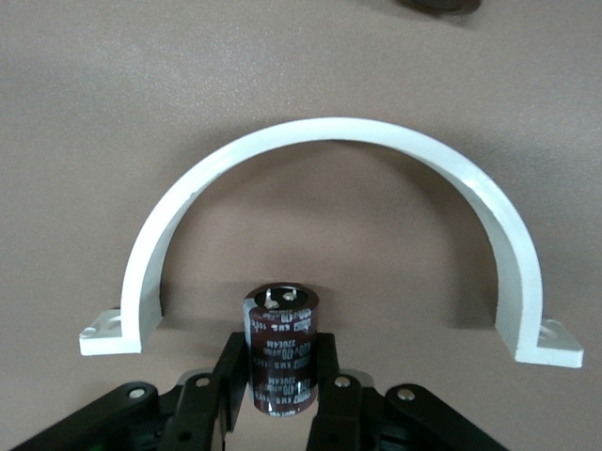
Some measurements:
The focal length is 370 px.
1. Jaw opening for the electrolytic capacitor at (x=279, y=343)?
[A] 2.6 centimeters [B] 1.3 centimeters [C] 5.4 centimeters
A
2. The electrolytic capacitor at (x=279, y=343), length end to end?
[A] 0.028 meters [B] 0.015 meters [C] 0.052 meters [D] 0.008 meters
C
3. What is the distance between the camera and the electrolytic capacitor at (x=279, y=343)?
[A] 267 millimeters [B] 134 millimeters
B
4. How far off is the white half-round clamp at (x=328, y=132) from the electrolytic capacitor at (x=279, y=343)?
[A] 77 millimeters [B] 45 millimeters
A
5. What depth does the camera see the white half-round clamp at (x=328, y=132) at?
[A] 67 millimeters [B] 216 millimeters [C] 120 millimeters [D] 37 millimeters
C
